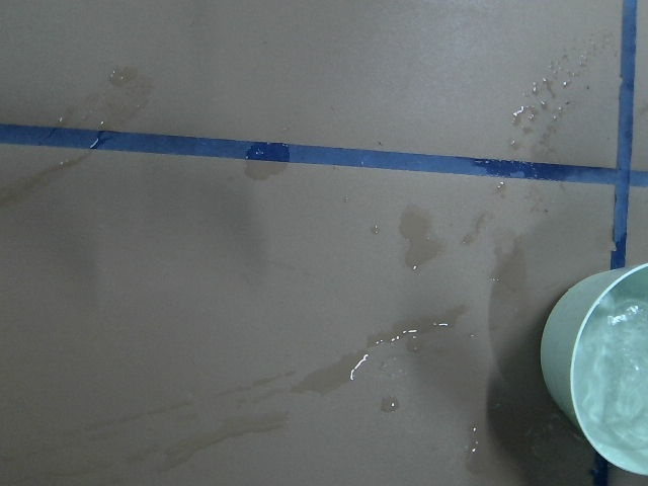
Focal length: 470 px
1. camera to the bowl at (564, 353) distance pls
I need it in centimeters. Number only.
25.7
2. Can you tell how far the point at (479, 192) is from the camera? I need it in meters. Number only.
0.279
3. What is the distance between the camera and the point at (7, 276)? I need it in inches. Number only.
9.4
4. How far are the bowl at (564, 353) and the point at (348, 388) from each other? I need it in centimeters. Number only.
12.0
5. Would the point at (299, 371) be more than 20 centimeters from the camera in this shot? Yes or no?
Yes
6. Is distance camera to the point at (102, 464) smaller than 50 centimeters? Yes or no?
Yes
